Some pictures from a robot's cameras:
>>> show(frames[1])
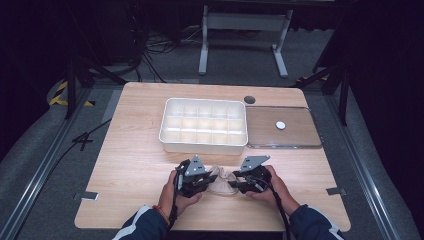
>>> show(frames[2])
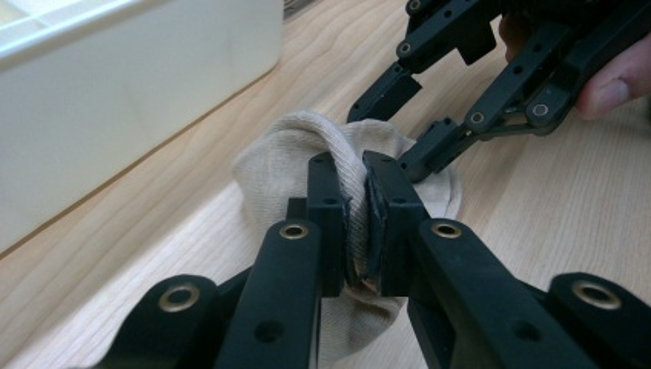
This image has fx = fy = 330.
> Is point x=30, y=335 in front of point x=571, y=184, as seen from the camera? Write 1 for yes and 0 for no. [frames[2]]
1
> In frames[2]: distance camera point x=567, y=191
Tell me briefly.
18.8 cm.
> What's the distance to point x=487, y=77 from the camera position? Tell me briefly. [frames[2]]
Around 24.0 cm.
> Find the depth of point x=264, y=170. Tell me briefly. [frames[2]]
I'd estimate 11.7 cm.
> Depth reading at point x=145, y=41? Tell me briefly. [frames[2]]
13.1 cm from the camera.
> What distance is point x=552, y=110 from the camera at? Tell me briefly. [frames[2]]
Around 12.4 cm.
